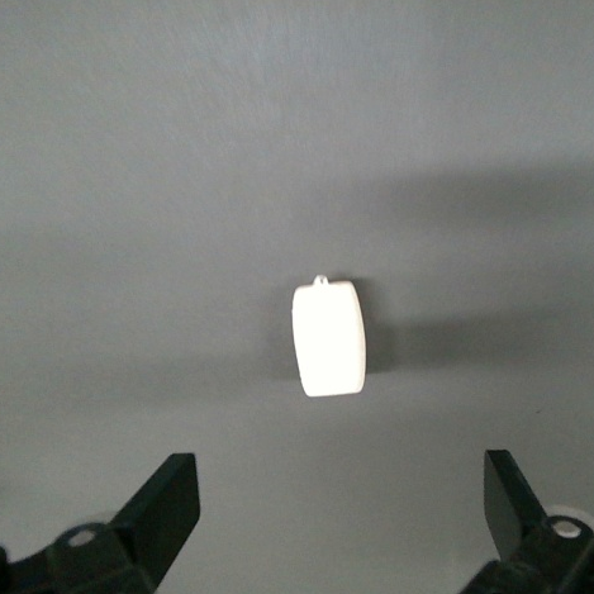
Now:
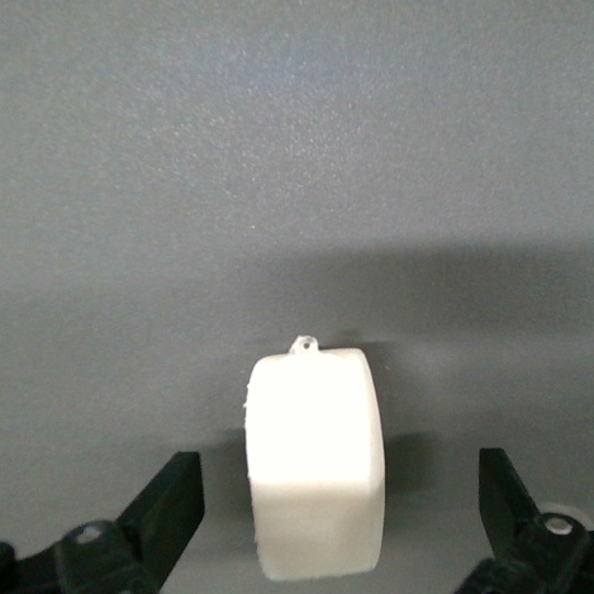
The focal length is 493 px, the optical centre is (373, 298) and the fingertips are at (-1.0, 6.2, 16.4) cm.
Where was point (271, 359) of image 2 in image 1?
[303, 288]
